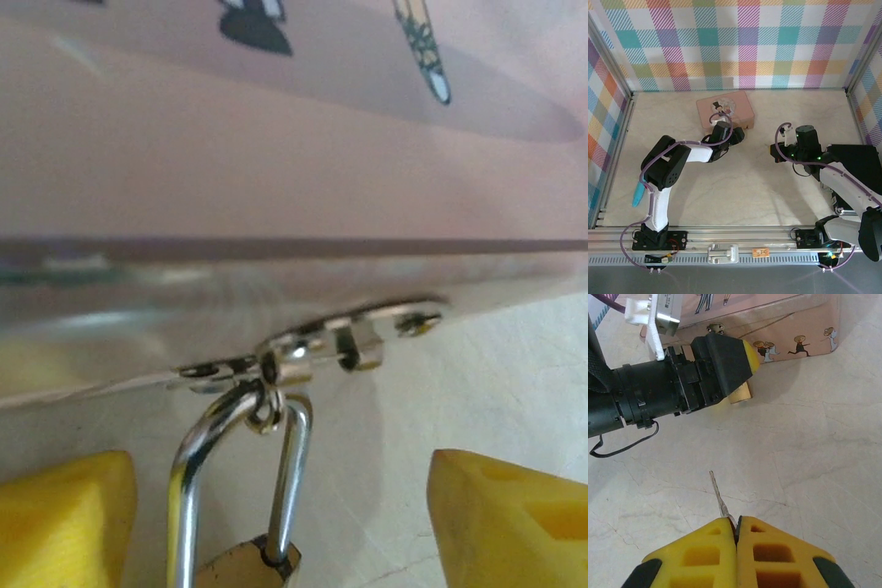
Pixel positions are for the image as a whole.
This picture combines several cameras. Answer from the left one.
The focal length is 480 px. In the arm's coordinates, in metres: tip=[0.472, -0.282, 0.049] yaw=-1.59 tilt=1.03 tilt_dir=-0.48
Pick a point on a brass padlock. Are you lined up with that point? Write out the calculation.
Brass padlock: at (248, 566)
Going straight down, the gripper lands at: (216, 483)
Error right in the image ≈ -0.004 m
Error up in the image ≈ -0.016 m
Image right, in the arm's axes = (cos(yaw), sin(yaw)) = (cos(-1.59), sin(-1.59)) = (-0.019, -1.000)
Image up, in the arm's axes = (-sin(yaw), cos(yaw)) = (1.000, -0.019)
Move = error right * image right + error up * image up = -0.004 * (-0.019, -1.000) + (-0.016) * (1.000, -0.019) = (-0.016, 0.004) m
Target = tip + move = (0.472, -0.282) + (-0.016, 0.004) = (0.456, -0.278) m
Distance to move = sqrt((-0.016)^2 + 0.004^2) = 0.016 m
Lined up (within 0.02 m)? 0.016 < 0.02, so yes
